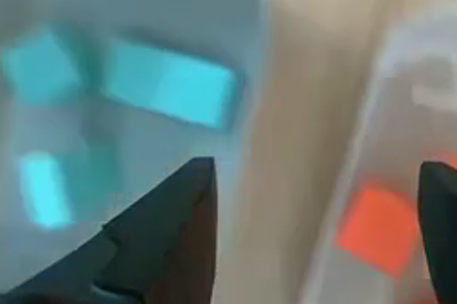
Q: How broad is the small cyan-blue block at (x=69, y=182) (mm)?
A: I'd put it at 30 mm.
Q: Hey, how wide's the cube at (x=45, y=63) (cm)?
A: Looks like 3.9 cm.
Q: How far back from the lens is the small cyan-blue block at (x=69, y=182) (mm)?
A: Approximately 242 mm.
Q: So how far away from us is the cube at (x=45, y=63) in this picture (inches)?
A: Around 10.5 in.
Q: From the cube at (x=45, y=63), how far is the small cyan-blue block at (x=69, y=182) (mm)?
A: Around 60 mm, point to point.
